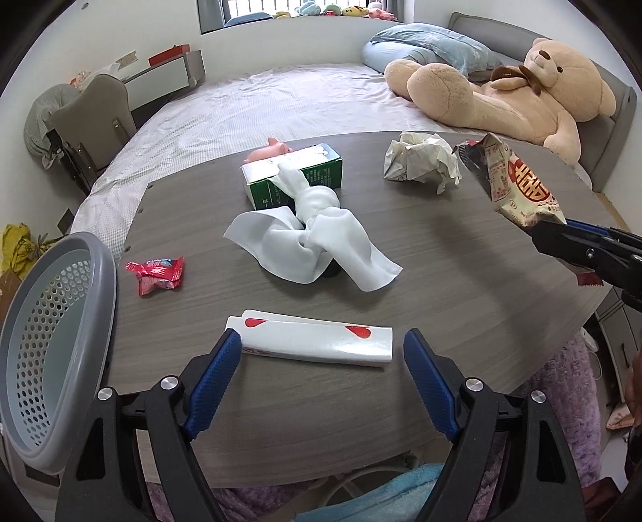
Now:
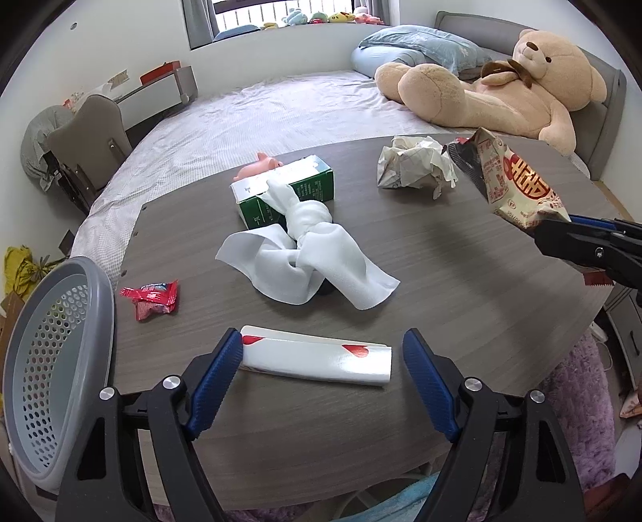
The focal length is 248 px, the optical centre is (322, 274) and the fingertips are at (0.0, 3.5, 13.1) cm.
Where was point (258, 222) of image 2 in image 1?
[266, 204]
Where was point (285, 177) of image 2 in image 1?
[295, 162]
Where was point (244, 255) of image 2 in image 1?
[252, 235]
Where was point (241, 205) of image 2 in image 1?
[251, 187]
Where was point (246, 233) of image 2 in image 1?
[256, 212]
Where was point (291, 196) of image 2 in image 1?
[301, 180]
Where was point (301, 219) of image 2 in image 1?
[310, 202]
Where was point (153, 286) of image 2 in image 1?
[159, 261]
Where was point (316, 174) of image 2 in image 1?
[326, 161]
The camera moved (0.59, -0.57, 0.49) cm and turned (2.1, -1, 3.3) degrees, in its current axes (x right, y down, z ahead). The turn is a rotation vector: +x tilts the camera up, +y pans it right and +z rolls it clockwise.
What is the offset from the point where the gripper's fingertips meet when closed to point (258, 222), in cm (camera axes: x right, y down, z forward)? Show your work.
Same point in image 1: (266, 204)
Lens distortion: small
With the camera's turn undone = (266, 204) rotated by (-2.1, 1, -3.3) degrees = (267, 217)
Disparity in x = 267 - 258 = 9 px, too small to triangulate
Estimated depth ~ 18.7 cm
Right of the camera ~ -5.0 cm
Down from the camera ~ -4.1 cm
From the fingertips = (right, down, depth) - fingertips = (-5.0, -4.1, 18.7) - (0.0, 3.5, 13.1) = (-5.0, -7.6, 5.6) cm
Between the fingers? no
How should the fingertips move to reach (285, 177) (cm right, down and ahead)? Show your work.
Same point in image 1: (295, 162)
Lens distortion: small
With the camera's turn undone = (295, 162) rotated by (-2.1, 1, -3.3) degrees = (294, 175)
Disparity in x = 294 - 285 = 9 px, too small to triangulate
Estimated depth ~ 18.3 cm
Right of the camera ~ -2.9 cm
Down from the camera ~ -7.6 cm
From the fingertips = (right, down, depth) - fingertips = (-2.9, -7.6, 18.3) - (0.0, 3.5, 13.1) = (-2.9, -11.1, 5.2) cm
Between the fingers? no
